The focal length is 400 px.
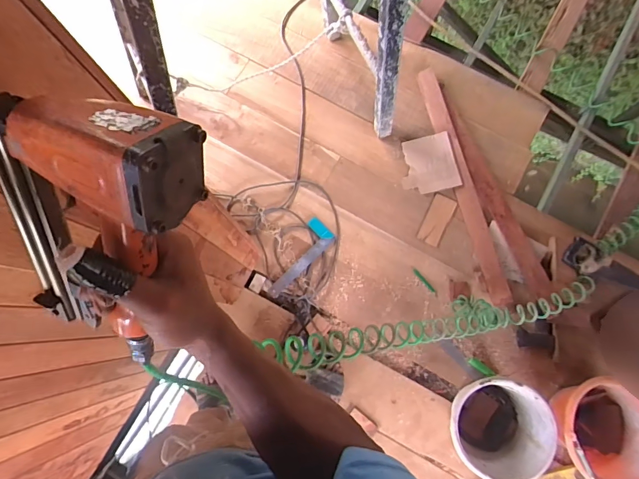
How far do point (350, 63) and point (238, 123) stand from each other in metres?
0.467

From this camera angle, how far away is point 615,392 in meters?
0.999

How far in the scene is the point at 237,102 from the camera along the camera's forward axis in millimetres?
1505

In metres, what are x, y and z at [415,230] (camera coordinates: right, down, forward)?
(0.334, -0.032, 1.392)

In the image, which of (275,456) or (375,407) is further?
(375,407)

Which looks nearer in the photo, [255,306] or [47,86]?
[47,86]

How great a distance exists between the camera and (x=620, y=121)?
132.3 cm

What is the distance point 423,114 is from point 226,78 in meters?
0.759

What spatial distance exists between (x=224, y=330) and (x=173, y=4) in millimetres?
1641

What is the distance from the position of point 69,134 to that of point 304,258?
1.199 meters

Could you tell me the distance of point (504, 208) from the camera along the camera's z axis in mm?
1261

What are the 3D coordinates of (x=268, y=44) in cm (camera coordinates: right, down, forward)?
(-19.4, -74.4, 152.9)

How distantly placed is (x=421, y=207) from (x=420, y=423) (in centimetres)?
70.4

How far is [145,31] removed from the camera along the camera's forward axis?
2.411 ft

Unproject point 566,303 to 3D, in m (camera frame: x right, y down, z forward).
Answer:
(0.708, 0.184, 1.151)

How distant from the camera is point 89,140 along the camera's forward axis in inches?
8.29

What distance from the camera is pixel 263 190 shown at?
1.436 meters

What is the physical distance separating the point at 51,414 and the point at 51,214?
759 mm

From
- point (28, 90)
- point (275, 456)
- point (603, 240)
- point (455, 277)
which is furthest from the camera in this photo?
point (455, 277)

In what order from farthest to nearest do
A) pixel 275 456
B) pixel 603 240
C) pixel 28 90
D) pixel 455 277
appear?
pixel 455 277
pixel 603 240
pixel 275 456
pixel 28 90

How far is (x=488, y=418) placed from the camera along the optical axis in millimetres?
1213

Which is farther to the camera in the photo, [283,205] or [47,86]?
[283,205]

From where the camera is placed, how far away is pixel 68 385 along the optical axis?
84.6 cm
